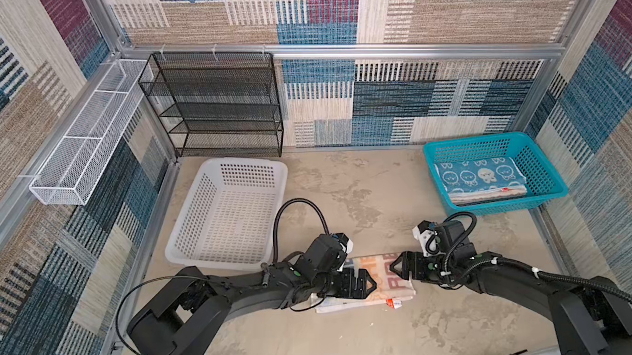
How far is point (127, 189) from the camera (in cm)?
99.3
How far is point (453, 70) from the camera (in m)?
1.04
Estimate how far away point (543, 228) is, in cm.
107.5
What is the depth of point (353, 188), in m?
1.12
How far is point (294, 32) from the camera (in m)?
0.94
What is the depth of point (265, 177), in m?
1.08
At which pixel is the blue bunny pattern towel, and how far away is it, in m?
(485, 177), 1.099 m
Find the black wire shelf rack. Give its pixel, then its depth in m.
(209, 103), 1.119 m
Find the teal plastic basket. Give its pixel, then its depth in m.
(543, 183), 1.043 m
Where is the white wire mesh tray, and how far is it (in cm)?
(113, 101), 87.1 cm
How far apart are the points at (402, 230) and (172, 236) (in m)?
0.63
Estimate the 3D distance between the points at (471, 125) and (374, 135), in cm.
33.1
